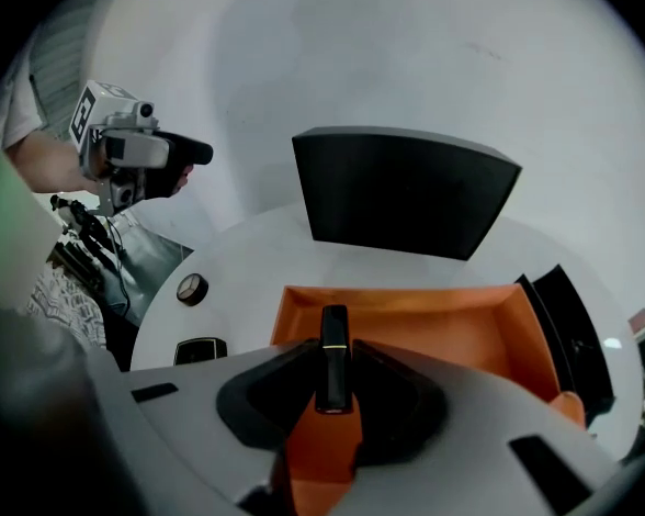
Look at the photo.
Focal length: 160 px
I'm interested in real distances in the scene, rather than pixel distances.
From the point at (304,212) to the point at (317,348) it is 271 mm.
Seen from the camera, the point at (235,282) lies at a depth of 227 mm.
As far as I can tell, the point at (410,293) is 128 mm from the camera.
